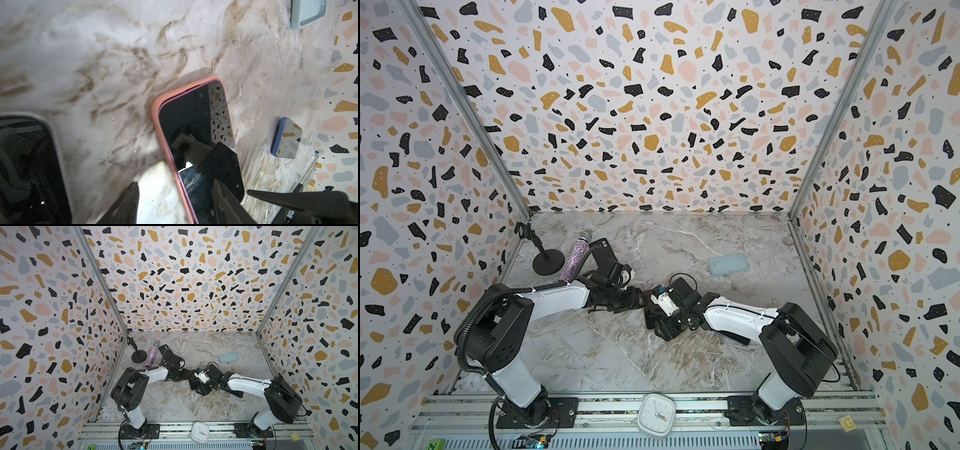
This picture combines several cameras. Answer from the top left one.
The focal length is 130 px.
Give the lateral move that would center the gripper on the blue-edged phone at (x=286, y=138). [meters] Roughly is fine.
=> right 0.22
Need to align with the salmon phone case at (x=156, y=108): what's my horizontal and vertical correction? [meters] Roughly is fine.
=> left 0.01; up 0.05
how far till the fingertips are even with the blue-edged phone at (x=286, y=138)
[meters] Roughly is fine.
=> 0.14
